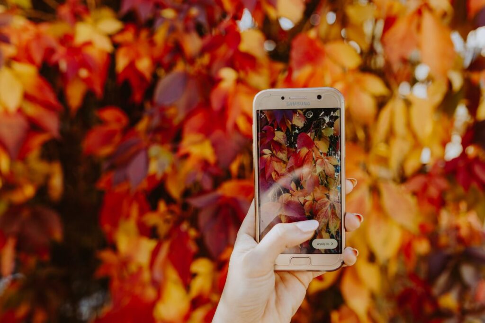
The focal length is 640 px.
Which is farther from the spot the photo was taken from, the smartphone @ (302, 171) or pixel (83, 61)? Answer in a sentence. Pixel (83, 61) is the more distant one.
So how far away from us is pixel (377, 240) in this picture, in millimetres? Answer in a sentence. The camera is 597 mm from pixel (377, 240).
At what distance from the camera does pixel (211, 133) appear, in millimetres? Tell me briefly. Roughly 599 mm from the viewpoint.
